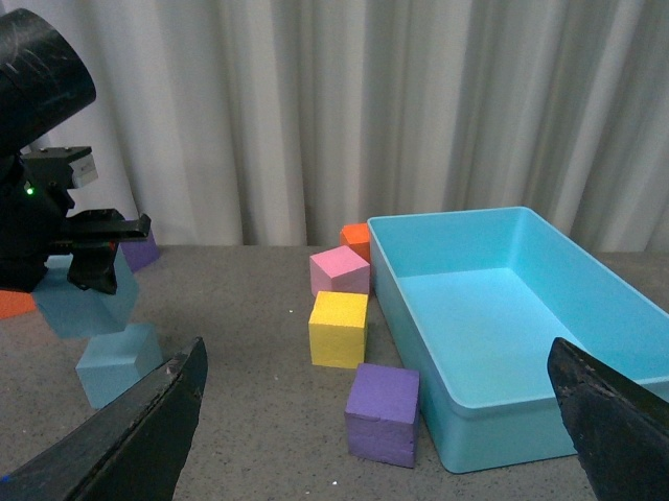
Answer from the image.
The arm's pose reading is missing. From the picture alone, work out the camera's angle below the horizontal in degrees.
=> ~30 deg.
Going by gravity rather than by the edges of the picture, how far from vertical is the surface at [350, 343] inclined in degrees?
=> ~2 deg.
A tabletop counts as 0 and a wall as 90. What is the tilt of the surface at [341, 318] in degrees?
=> ~4 deg.
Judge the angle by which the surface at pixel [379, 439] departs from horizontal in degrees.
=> ~90 deg.
